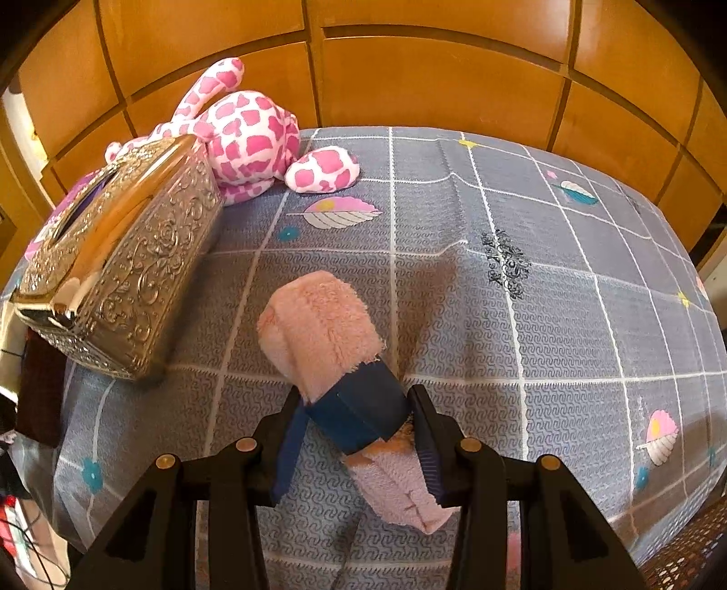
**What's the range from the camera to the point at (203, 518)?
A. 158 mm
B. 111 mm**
B. 111 mm

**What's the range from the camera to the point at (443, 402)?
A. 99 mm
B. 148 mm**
B. 148 mm

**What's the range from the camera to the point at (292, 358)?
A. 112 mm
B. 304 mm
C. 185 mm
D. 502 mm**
A. 112 mm

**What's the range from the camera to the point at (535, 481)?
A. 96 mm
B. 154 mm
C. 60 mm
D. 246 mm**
C. 60 mm

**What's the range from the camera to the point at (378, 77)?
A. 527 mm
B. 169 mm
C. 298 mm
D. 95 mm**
C. 298 mm

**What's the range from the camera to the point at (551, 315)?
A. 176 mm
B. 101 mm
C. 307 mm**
A. 176 mm

